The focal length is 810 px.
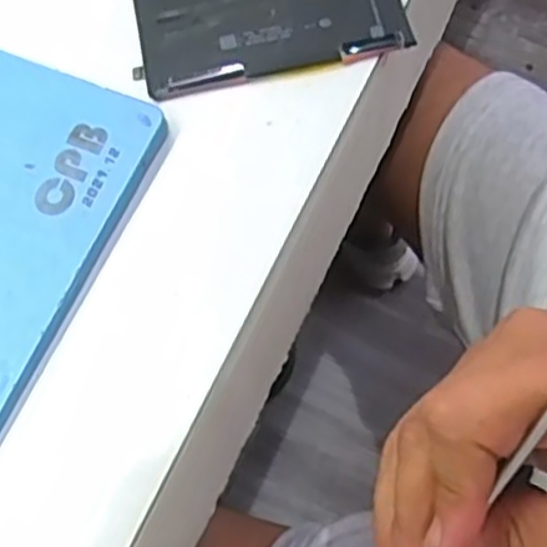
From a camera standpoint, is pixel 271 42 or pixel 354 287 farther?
pixel 354 287

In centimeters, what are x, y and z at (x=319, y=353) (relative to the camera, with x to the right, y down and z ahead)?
(6.1, 10.3, 106.7)

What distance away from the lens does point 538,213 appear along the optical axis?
481 millimetres

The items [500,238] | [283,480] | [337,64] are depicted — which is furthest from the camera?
[283,480]

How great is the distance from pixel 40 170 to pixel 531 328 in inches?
7.10

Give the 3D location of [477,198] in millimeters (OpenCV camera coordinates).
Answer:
(129, -47, 505)

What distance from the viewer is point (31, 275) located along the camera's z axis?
0.919 feet

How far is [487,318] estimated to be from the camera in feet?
1.72

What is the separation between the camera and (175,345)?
0.28 m

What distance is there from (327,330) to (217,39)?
786 mm

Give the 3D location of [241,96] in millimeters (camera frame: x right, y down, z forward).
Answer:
(-12, -68, 305)

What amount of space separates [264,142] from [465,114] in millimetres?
262

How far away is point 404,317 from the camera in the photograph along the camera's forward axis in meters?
1.07

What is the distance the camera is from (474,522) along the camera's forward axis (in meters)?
0.25

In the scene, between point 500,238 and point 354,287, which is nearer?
point 500,238

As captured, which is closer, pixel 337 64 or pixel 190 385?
pixel 190 385

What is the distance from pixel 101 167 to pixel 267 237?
6.5 cm

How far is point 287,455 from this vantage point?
102.6cm

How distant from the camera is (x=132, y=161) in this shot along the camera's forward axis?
290 millimetres

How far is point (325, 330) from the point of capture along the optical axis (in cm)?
107.4

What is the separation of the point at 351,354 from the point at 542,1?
64.0 cm

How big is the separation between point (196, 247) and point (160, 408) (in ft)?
0.19

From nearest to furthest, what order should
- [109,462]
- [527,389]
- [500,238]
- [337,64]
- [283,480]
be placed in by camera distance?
[527,389], [109,462], [337,64], [500,238], [283,480]
